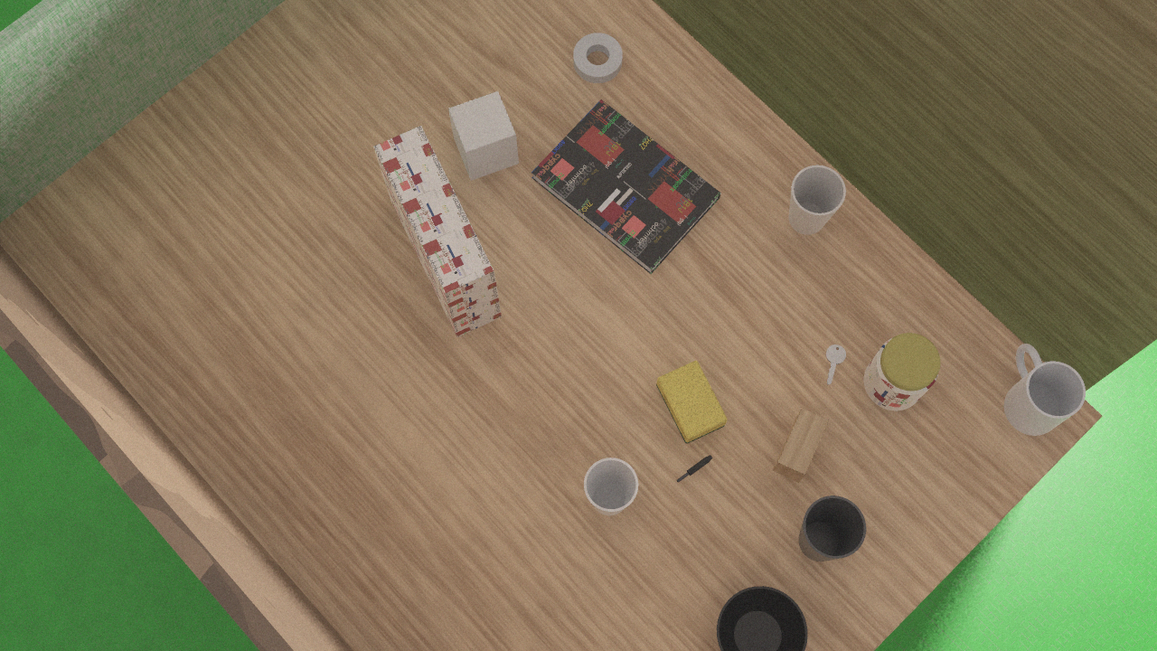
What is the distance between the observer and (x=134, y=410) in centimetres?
161.2

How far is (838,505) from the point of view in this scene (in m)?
1.65

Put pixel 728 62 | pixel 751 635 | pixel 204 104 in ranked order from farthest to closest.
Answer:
pixel 728 62
pixel 204 104
pixel 751 635

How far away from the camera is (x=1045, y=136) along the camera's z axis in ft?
6.66

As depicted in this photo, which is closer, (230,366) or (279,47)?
(230,366)

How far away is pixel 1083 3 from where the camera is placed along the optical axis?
176.2 centimetres

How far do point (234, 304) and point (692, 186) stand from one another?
0.62 metres

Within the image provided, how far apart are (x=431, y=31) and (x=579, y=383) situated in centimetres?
54.8

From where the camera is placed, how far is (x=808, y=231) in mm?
1821

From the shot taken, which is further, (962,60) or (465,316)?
(962,60)

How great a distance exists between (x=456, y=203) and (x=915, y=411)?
63.9 cm

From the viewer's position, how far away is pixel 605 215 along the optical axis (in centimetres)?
182.7

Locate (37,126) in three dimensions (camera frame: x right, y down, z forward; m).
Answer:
(-0.682, -0.251, 1.747)

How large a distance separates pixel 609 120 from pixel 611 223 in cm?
14.9

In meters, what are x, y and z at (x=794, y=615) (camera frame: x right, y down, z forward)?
(0.259, 0.347, 1.663)

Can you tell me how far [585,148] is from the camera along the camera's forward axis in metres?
1.86

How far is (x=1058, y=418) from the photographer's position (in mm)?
1671
